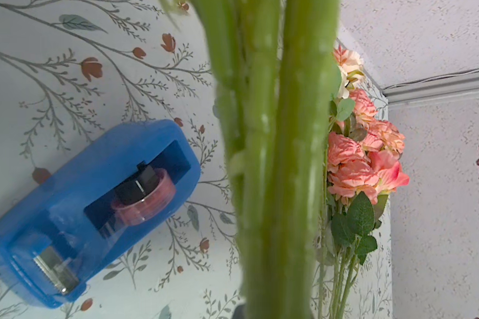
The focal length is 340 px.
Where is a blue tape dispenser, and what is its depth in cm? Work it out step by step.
Position in the image: (128, 182)
Edge pixels: (61, 168), (127, 249)
Apparent size = sqrt((127 - 61)**2 + (249 - 168)**2) = 104 px
Physical size ~ 5.8 cm
Distance = focal length * physical size / apparent size = 340 * 5.8 / 104 = 19.0 cm
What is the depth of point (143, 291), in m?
0.238
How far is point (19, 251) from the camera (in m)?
0.163
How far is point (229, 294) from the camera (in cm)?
30.2
